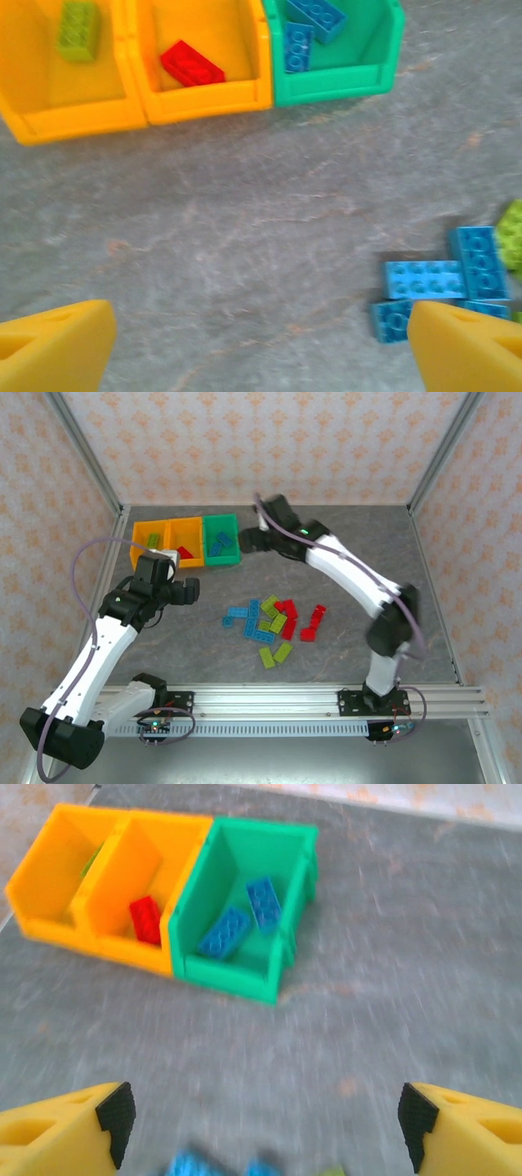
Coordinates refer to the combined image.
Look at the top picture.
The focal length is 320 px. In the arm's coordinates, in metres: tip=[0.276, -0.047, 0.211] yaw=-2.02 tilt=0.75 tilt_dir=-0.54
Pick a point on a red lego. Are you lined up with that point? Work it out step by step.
Red lego: pixel (191, 64)
Going straight down, the gripper lands at: (246, 301)
Error right in the picture ≈ -0.057 m
Error up in the picture ≈ 0.232 m
Picture right, in the arm's axes = (cos(yaw), sin(yaw)) = (cos(-2.02), sin(-2.02)) = (-0.434, -0.901)
Picture up, in the arm's axes = (-sin(yaw), cos(yaw)) = (0.901, -0.434)
Move = error right * picture right + error up * picture up = -0.057 * (-0.434, -0.901) + 0.232 * (0.901, -0.434) = (0.234, -0.049) m
New position = tip + move = (0.276, -0.047) + (0.234, -0.049) = (0.510, -0.096) m
Length of the move = sqrt(0.234^2 + (-0.049)^2) = 0.239 m
Lined up (within 0.02 m)? 0.239 >= 0.02, so no
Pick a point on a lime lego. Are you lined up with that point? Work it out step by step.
Lime lego: pixel (79, 30)
Going straight down, the gripper lands at: (246, 301)
Error right in the picture ≈ -0.177 m
Error up in the picture ≈ 0.275 m
Picture right, in the arm's axes = (cos(yaw), sin(yaw)) = (cos(-2.02), sin(-2.02)) = (-0.434, -0.901)
Picture up, in the arm's axes = (-sin(yaw), cos(yaw)) = (0.901, -0.434)
Move = error right * picture right + error up * picture up = -0.177 * (-0.434, -0.901) + 0.275 * (0.901, -0.434) = (0.325, 0.040) m
New position = tip + move = (0.276, -0.047) + (0.325, 0.040) = (0.601, -0.007) m
Length of the move = sqrt(0.325^2 + 0.040^2) = 0.327 m
Lined up (within 0.02 m)? 0.327 >= 0.02, so no
